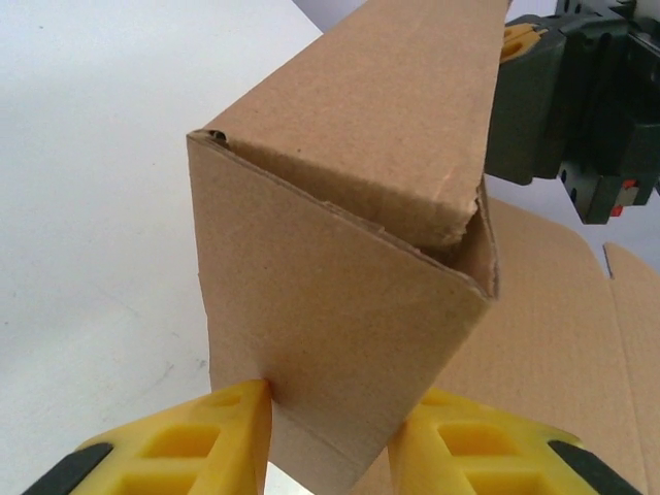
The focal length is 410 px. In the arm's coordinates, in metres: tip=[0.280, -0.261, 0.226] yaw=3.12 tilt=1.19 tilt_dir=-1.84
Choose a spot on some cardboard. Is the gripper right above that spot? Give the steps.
Cardboard: pixel (590, 332)
Where the gripper would land: (153, 494)
Error right in the image ≈ 0.326 m
Error up in the image ≈ 0.136 m
Image right, in the arm's axes = (cos(yaw), sin(yaw)) = (cos(3.12), sin(3.12)) = (-1.000, 0.022)
Image up, in the arm's axes = (-sin(yaw), cos(yaw)) = (-0.022, -1.000)
Move = error right × image right + error up × image up = 0.326 × (-1.000, 0.022) + 0.136 × (-0.022, -1.000) = (-0.329, -0.129) m
New position = tip + move = (0.280, -0.261) + (-0.329, -0.129) = (-0.049, -0.390) m
Distance to move = √((-0.329)² + (-0.129)²) = 0.353 m
Lined up (within 0.02 m)? 0.353 ≥ 0.02, so no
